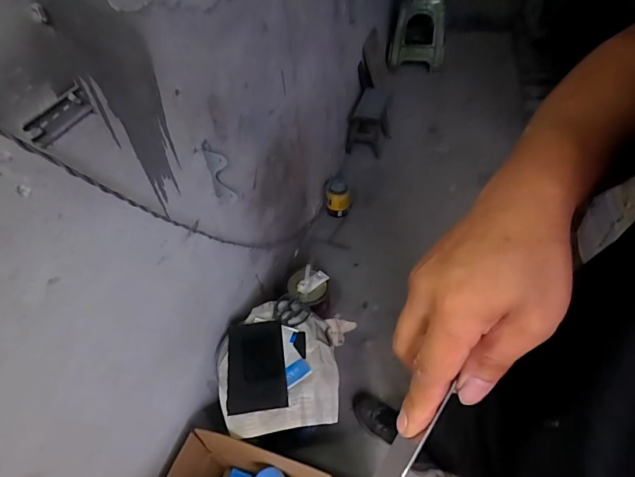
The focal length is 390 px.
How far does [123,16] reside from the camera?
0.595 m

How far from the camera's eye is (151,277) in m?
0.775

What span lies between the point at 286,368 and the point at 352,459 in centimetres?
43.8

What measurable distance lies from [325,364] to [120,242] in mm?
585

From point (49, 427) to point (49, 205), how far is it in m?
0.343

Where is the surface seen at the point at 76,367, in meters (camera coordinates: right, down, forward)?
(-0.395, 0.212, 0.644)

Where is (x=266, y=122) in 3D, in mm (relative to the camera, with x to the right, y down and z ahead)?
(-169, -383, 1301)

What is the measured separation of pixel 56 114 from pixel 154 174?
0.216 m

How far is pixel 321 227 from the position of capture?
191.4cm

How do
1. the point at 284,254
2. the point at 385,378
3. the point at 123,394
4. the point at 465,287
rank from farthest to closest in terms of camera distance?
the point at 284,254 → the point at 385,378 → the point at 123,394 → the point at 465,287

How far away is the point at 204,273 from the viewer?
3.097ft

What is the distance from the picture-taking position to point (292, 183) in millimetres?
1604

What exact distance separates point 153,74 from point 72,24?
16.7cm

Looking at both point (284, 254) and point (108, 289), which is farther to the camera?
point (284, 254)

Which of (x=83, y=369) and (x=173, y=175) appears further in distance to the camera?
(x=173, y=175)

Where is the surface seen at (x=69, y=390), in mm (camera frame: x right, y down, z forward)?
(-400, 244, 632)

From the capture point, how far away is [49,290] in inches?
21.72

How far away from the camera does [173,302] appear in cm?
86.2

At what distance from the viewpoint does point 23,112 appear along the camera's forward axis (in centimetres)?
46.6

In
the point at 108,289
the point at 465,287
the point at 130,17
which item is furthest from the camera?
the point at 108,289

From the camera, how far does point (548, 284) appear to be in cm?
19.7

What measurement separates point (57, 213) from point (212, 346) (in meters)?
0.643

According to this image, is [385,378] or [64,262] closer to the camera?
[64,262]
